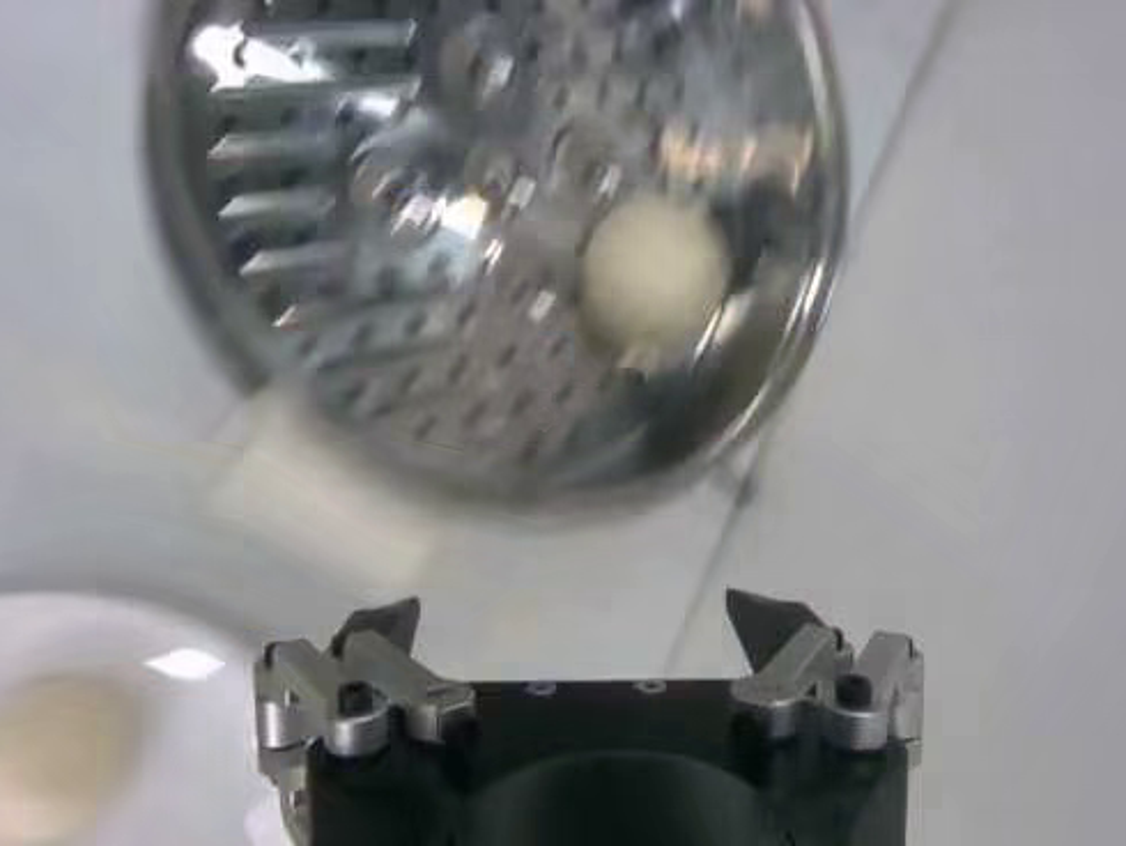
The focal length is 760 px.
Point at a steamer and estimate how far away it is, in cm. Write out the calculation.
Position in the image: (378, 300)
Edges: (173, 257), (837, 257)
Apparent size = 837 − 173 = 664 px
Real size ≈ 27.6 cm
Depth = focal length × real size ÷ apparent size = 760 × 27.6 ÷ 664 = 31.6 cm
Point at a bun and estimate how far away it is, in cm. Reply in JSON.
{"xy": [656, 267], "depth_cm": 33.9}
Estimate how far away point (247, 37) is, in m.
0.299
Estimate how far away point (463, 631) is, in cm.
50.7
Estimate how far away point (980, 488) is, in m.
0.557
